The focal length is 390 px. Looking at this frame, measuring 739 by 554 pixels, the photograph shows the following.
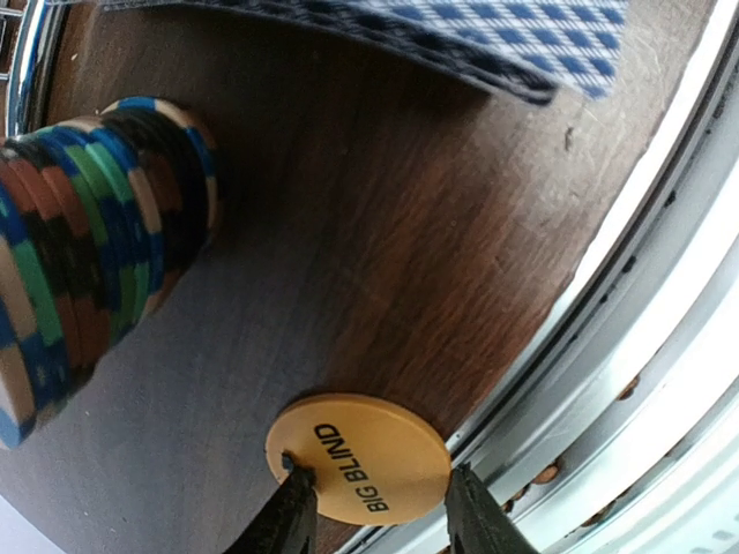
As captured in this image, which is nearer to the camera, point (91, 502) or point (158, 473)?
point (158, 473)

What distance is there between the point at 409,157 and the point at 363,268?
22mm

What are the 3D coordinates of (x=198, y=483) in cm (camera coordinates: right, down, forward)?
(-6.3, 6.7, 11.2)

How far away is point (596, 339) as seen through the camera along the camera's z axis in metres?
0.072

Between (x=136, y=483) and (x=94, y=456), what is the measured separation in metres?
0.025

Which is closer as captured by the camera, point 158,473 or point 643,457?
point 643,457

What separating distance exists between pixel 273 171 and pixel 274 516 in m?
0.069

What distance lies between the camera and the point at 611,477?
83 millimetres

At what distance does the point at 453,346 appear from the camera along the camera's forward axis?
0.251ft

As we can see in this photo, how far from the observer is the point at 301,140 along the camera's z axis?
0.216 feet

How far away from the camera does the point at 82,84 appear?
6.7cm

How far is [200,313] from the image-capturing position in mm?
84

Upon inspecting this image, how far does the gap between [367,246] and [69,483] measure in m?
0.218

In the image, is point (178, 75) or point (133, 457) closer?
point (178, 75)

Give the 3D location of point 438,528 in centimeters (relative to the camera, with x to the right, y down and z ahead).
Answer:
(1.7, 7.2, 10.0)

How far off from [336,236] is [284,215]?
0.036ft

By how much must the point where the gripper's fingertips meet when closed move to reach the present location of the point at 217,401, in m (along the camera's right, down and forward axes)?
(-0.044, -0.022, 0.001)

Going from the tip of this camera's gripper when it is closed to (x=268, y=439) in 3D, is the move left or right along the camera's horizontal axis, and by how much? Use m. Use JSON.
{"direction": "left", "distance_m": 0.029}

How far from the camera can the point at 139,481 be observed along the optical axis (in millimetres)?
123

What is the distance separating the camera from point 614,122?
0.181 ft

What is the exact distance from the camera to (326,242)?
7.3cm

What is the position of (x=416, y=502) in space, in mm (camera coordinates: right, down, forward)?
(9, 57, 91)

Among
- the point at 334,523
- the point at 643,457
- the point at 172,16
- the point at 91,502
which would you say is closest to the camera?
the point at 172,16

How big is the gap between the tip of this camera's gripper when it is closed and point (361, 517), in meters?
0.014

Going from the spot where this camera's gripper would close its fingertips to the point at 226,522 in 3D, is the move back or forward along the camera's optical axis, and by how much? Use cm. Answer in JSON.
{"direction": "forward", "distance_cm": 2.7}

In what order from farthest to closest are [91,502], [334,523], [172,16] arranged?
[91,502]
[334,523]
[172,16]
